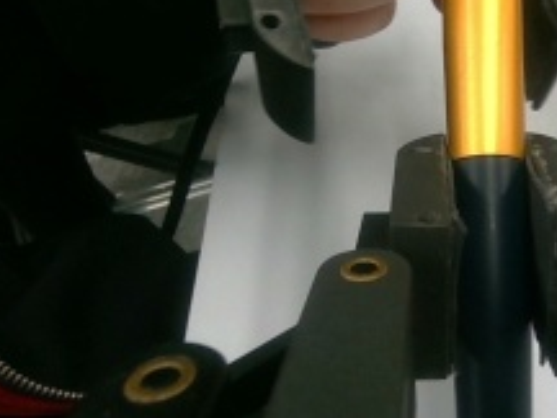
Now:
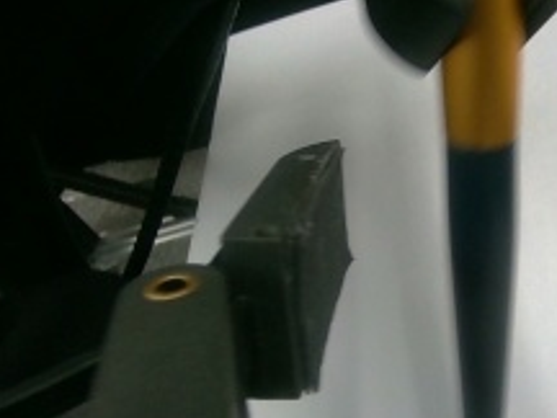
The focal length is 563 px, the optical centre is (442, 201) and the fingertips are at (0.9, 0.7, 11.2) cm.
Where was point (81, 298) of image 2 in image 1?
[112, 236]
